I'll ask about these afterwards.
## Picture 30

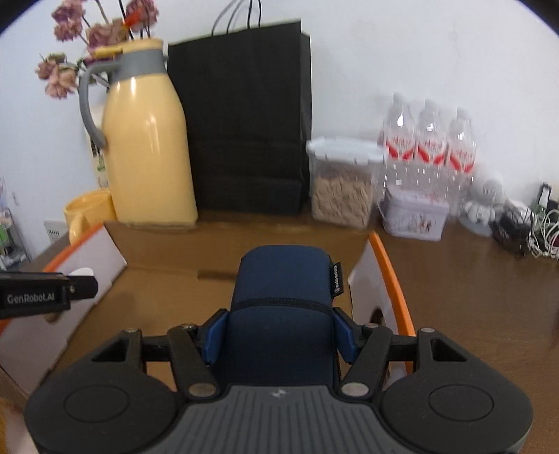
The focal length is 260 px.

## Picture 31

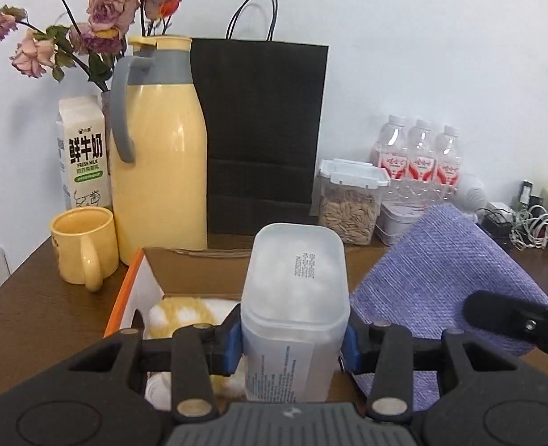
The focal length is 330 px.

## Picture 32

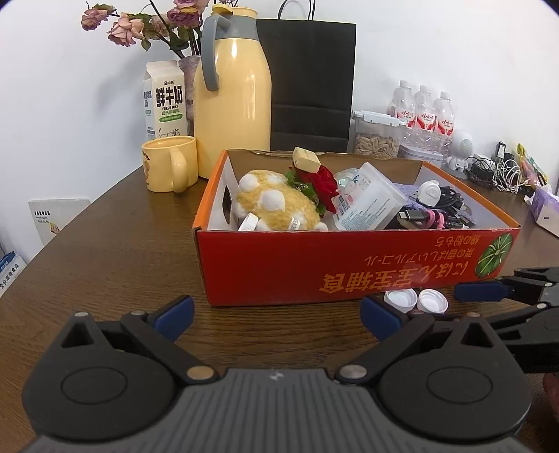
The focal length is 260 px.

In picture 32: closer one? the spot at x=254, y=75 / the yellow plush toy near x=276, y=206 yellow plush toy near x=276, y=206
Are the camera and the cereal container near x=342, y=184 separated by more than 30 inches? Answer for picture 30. Nope.
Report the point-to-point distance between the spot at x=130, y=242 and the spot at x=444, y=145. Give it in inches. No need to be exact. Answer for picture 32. 29
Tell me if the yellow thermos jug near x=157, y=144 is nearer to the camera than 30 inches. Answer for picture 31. Yep.
